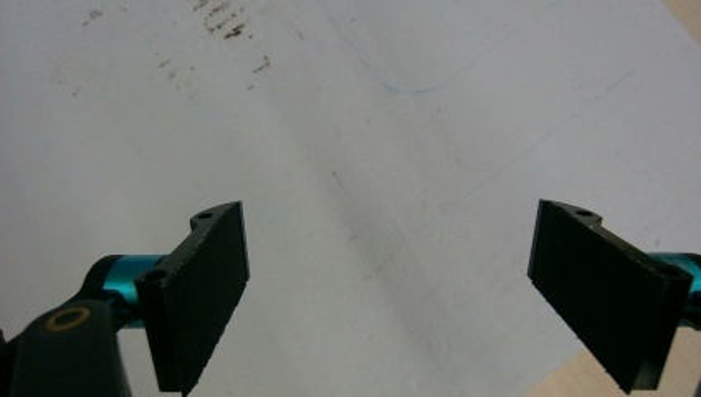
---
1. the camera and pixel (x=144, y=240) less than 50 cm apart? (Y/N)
Y
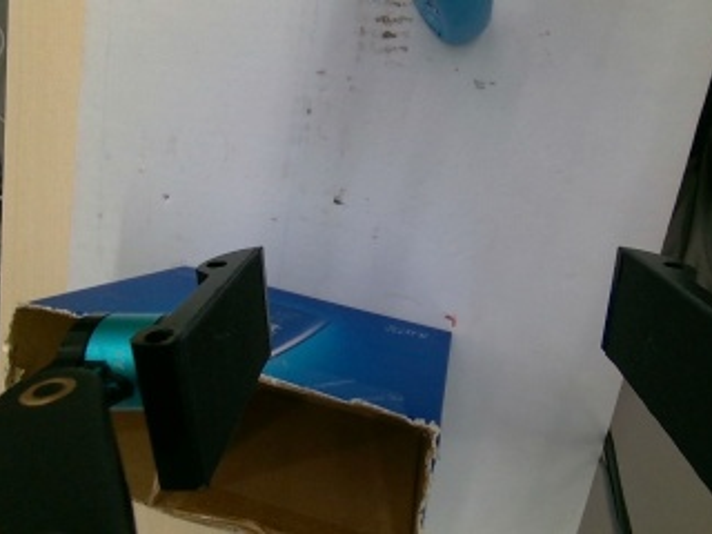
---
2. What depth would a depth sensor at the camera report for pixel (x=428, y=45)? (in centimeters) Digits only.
36.7
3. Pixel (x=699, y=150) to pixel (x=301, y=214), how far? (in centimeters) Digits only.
33.3
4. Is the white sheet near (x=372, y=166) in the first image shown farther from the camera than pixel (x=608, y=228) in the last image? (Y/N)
N
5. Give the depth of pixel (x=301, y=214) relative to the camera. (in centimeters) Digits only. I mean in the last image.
41.1
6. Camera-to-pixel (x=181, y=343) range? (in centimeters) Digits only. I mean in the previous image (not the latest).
6.7
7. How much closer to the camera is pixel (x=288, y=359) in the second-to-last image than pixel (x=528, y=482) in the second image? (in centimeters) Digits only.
17.1
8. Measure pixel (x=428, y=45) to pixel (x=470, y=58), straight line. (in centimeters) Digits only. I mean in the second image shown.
3.4
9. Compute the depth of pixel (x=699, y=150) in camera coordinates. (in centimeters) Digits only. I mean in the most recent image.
37.1
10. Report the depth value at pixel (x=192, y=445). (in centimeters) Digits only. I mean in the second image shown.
7.7
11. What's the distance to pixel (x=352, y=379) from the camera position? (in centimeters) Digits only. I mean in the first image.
22.9
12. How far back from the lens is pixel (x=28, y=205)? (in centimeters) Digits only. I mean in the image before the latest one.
24.3
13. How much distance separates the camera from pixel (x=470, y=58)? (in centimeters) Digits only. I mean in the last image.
36.2
